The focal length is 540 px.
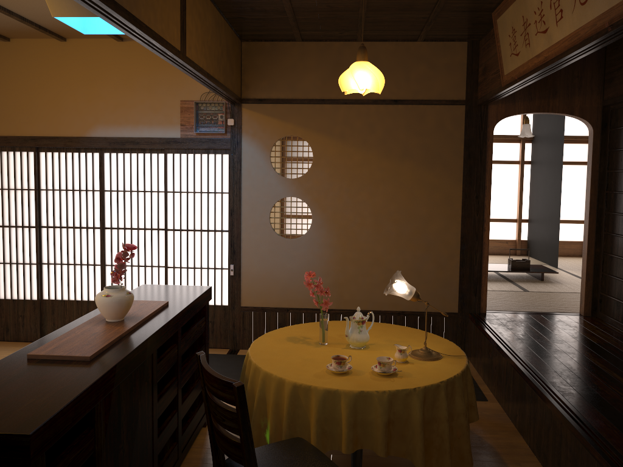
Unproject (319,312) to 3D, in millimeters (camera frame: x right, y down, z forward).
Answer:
(75, 941, 5343)

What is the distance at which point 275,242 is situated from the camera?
5.32 m

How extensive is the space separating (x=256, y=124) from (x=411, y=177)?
159 centimetres

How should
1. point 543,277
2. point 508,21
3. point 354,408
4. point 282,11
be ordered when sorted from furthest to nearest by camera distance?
point 543,277 > point 282,11 > point 508,21 > point 354,408

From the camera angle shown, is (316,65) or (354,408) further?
(316,65)

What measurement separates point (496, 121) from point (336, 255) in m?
1.99

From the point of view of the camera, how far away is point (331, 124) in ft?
17.1

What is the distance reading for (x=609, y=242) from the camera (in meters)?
4.99

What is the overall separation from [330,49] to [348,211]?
156 centimetres

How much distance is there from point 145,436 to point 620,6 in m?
2.96

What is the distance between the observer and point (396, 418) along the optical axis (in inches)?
105

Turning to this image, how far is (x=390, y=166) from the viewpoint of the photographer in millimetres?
5202

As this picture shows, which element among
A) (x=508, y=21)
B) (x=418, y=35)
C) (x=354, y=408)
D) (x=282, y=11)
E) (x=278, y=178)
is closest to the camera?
(x=354, y=408)

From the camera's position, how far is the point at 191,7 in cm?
352

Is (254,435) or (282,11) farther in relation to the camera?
(282,11)

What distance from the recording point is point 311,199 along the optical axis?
527 cm

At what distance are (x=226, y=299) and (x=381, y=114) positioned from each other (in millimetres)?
3387

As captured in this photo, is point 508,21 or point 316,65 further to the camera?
point 316,65

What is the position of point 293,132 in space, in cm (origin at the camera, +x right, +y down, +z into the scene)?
(-17, -83, 523)

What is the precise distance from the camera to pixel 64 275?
7651 mm

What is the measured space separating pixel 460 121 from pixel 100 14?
3.61 m

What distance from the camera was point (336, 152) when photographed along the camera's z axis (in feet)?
17.1

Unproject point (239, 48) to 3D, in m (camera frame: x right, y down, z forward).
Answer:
(-0.68, -1.61, 5.12)
